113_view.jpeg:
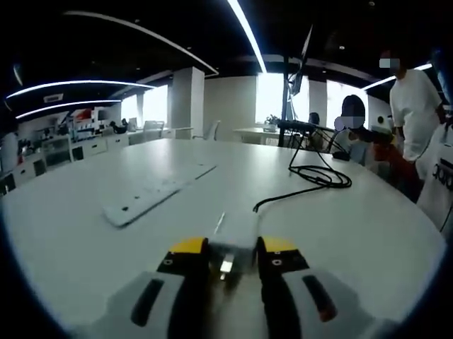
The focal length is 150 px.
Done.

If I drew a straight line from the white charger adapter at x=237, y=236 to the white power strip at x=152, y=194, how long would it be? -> Best guess: 17.7 cm.
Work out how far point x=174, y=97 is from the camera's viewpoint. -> 398.9 cm from the camera.
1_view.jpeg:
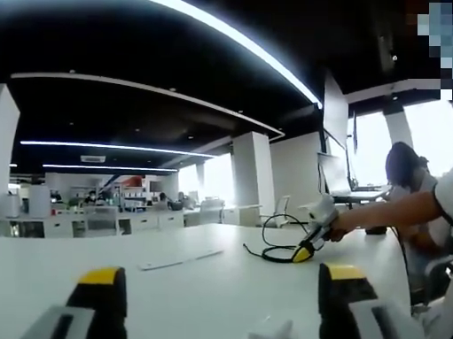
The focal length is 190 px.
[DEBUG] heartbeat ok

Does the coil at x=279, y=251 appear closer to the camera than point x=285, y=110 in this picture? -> yes
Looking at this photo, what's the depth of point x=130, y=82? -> Close to 233.1 cm.
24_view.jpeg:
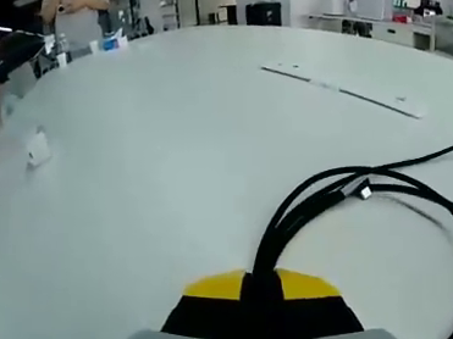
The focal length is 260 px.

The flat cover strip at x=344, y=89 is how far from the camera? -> It's about 32.2 cm away.
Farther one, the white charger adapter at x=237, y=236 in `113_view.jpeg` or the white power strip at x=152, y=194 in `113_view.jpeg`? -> The white power strip is further away.
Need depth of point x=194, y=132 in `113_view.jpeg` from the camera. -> Point x=194, y=132 in `113_view.jpeg` sits about 422.5 cm away.
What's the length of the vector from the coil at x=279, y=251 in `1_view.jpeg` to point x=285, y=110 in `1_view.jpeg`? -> Close to 416.1 cm.
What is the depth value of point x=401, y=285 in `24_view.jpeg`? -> I'd estimate 10.1 cm.
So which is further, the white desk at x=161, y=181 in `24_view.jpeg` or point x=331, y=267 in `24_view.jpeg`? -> That's the white desk at x=161, y=181 in `24_view.jpeg`.
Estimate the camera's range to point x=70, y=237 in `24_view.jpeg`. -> Around 16.8 cm.
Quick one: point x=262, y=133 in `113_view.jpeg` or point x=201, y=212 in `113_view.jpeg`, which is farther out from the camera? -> I think point x=262, y=133 in `113_view.jpeg`.
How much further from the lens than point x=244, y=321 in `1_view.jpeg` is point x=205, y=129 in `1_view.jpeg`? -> It's 465.0 cm deeper.
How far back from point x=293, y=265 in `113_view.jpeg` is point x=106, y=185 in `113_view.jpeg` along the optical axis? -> 16.0 cm, approximately.
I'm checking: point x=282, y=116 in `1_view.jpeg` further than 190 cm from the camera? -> yes
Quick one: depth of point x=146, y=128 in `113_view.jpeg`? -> The camera is 207.4 cm from point x=146, y=128 in `113_view.jpeg`.
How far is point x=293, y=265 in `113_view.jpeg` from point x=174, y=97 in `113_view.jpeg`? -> The distance is about 482.8 cm.
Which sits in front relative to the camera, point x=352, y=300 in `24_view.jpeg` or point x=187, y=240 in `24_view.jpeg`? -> The nearer one is point x=352, y=300 in `24_view.jpeg`.
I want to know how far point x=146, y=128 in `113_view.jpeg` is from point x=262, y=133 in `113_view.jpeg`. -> It comes to 179.5 cm.
